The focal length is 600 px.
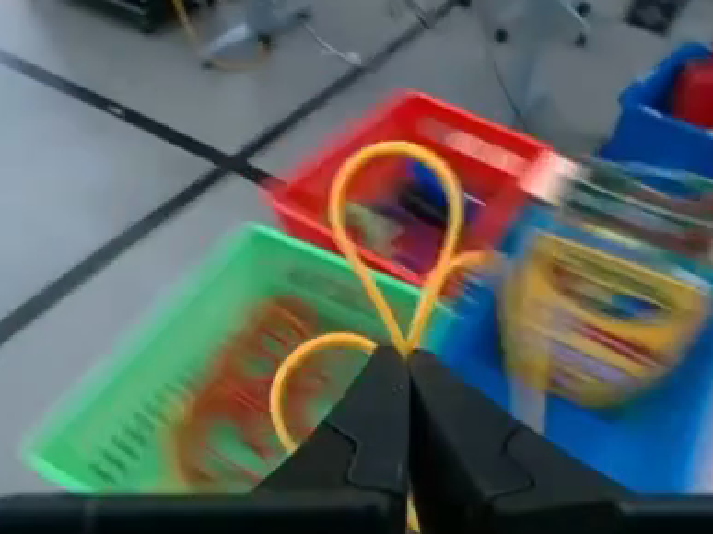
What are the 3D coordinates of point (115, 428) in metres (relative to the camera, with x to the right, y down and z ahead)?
(-0.105, 0.070, 0.255)

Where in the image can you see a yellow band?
(391, 256)

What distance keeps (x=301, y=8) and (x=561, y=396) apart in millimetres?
2856

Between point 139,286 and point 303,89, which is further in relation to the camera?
point 303,89

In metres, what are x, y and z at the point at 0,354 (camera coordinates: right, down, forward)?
(-0.887, 0.218, 1.466)

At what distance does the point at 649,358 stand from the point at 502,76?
2.450 meters

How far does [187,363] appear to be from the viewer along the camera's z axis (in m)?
0.290

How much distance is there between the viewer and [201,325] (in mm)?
295

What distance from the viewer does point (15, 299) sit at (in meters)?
1.588

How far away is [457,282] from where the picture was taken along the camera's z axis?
302mm

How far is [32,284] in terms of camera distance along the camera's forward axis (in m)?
1.627

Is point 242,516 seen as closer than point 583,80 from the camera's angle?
Yes

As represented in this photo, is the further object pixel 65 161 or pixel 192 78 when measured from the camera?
pixel 192 78

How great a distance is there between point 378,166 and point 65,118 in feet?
7.060

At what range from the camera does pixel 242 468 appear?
275mm

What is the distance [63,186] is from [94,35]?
3.442 ft

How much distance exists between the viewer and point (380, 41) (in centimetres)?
270.1

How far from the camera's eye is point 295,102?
7.635ft
